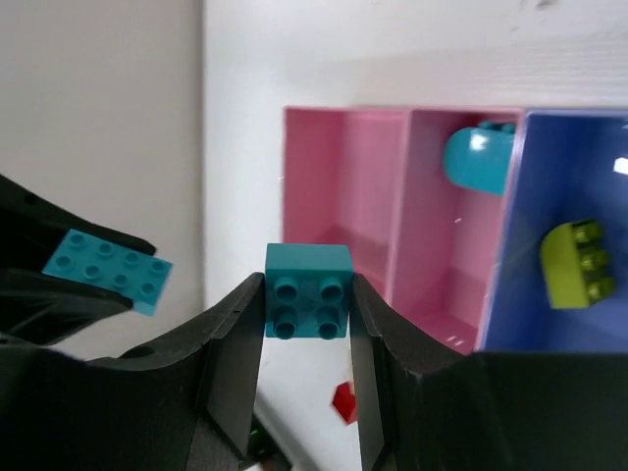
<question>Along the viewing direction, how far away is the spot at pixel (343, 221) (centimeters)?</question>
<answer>41.7 centimeters.</answer>
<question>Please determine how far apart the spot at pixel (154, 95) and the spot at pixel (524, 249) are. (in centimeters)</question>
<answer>64.8 centimeters.</answer>
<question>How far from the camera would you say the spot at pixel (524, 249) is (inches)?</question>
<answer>8.6 inches.</answer>
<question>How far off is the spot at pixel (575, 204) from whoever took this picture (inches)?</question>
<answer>9.1 inches.</answer>
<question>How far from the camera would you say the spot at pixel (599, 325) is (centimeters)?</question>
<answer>23.1 centimeters.</answer>
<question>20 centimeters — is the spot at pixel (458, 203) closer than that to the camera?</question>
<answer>No.</answer>
